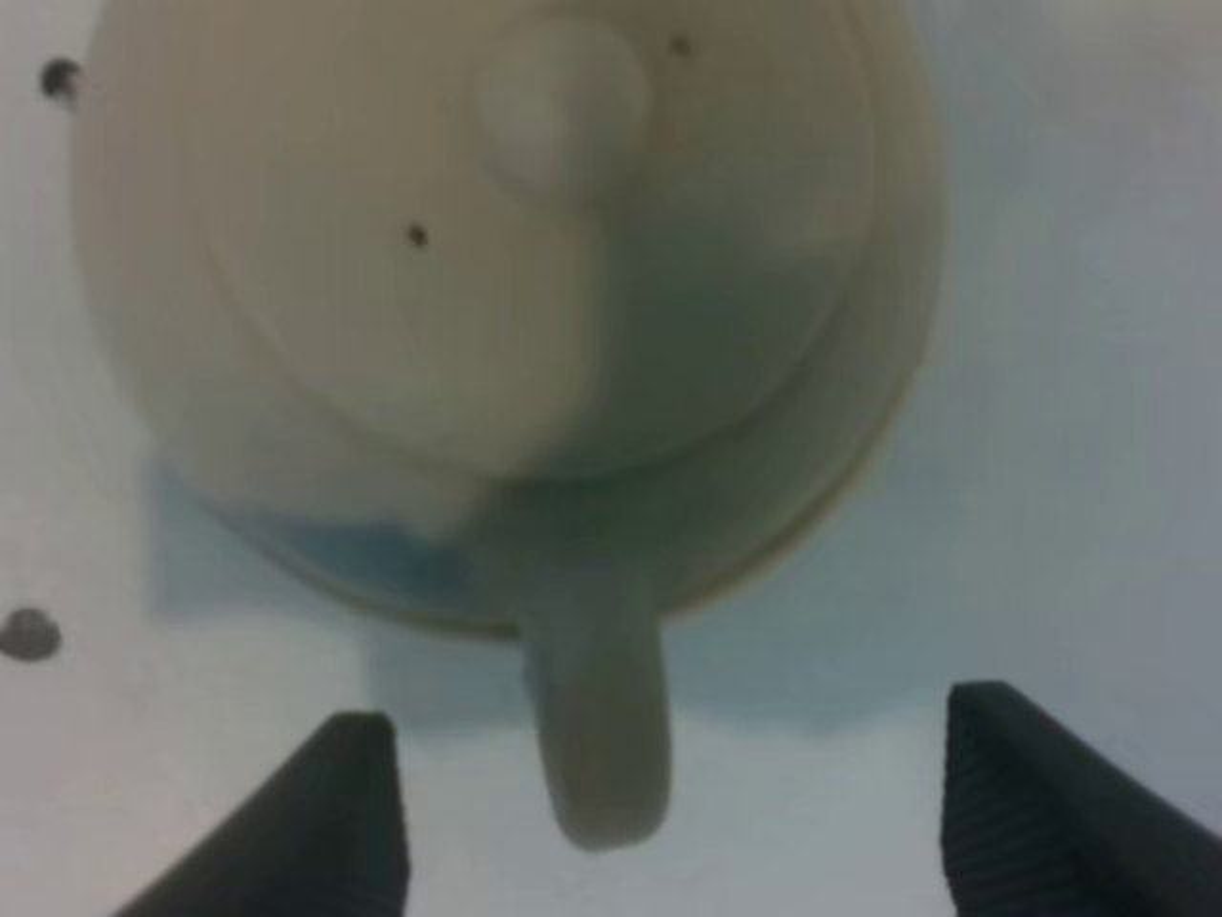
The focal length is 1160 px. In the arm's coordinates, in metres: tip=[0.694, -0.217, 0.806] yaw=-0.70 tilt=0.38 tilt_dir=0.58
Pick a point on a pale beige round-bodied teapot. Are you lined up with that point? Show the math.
Pale beige round-bodied teapot: at (516, 306)
Going straight down, the gripper lands at: (585, 660)
Error right in the image ≈ -0.011 m
Error up in the image ≈ 0.049 m
Image right, in the arm's axes = (cos(yaw), sin(yaw)) = (cos(-0.70), sin(-0.70)) = (0.765, -0.644)
Image up, in the arm's axes = (-sin(yaw), cos(yaw)) = (0.644, 0.765)
Move = error right × image right + error up × image up = -0.011 × (0.765, -0.644) + 0.049 × (0.644, 0.765) = (0.023, 0.045) m
New position = tip + move = (0.694, -0.217) + (0.023, 0.045) = (0.717, -0.172) m
Distance to move = √(0.023² + 0.045²) = 0.051 m
Lined up (within 0.02 m)? 0.051 ≥ 0.02, so no
